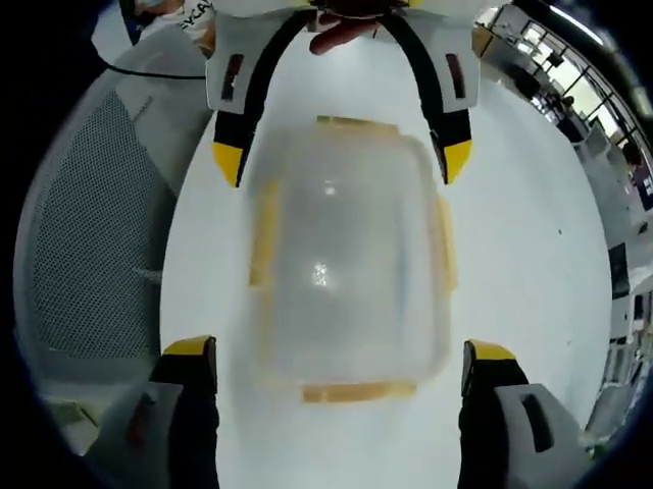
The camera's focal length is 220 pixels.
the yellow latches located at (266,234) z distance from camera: 18.5cm
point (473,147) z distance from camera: 24.5cm
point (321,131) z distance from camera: 22.0cm
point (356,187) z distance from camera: 20.4cm
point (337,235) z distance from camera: 18.9cm
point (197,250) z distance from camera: 17.5cm
